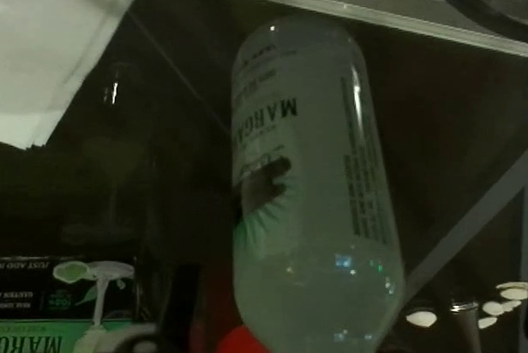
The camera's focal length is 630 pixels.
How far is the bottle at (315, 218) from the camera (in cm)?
17.9
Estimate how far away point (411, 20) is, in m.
0.23
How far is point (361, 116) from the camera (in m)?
0.19
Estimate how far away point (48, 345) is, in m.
0.30
